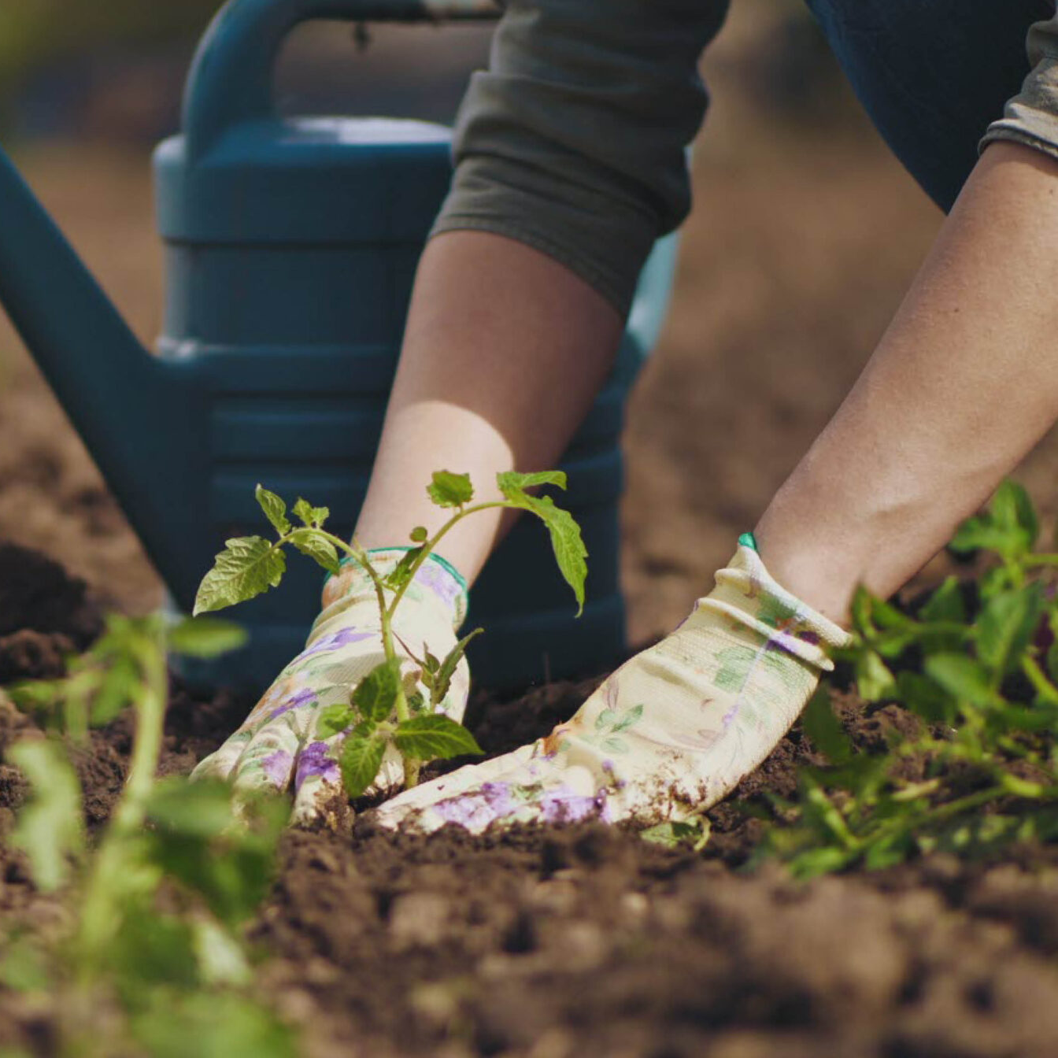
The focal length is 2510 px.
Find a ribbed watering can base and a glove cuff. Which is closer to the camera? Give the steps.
Ribbed watering can base: at (486, 656), depth ≈ 129.1 cm
Glove cuff: at (416, 593), depth ≈ 107.8 cm
Compare the depths: 107.8 < 129.1
Closer to the camera: glove cuff
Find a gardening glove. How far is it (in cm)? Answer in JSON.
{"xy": [656, 722], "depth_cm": 99.3}
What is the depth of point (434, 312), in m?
1.163
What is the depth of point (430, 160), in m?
1.257
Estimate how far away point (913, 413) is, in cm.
97.7
